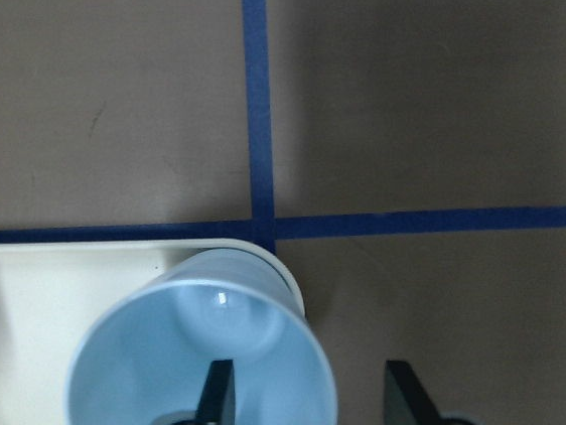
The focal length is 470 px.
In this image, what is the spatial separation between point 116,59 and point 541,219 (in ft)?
0.649

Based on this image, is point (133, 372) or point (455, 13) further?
point (455, 13)

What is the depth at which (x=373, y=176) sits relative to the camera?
206 millimetres

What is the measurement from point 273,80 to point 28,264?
135 mm

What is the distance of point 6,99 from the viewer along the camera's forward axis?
19.6 cm

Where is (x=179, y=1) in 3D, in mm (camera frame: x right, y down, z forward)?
(-42, -86, 192)

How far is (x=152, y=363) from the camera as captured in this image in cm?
17.6

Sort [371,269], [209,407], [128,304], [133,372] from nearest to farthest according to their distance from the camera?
[209,407] → [128,304] → [133,372] → [371,269]

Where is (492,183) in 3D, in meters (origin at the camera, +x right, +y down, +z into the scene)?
(0.093, -0.013, 0.208)

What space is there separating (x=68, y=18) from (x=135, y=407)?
15.5 centimetres

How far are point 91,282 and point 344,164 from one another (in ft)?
0.409

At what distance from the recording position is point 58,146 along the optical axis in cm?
20.0

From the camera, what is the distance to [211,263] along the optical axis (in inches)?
6.56

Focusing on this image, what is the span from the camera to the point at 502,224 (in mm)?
211

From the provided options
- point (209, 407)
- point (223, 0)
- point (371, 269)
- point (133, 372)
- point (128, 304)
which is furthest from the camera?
point (371, 269)

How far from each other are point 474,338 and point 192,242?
0.454 ft

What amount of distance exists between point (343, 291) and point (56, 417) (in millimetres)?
148

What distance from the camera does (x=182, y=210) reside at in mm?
206

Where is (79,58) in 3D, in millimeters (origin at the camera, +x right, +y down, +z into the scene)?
(-85, -64, 194)

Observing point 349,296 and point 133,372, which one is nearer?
point 133,372

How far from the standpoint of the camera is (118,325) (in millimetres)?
152

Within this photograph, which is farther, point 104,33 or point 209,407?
point 104,33

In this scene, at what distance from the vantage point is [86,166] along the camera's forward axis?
202 mm
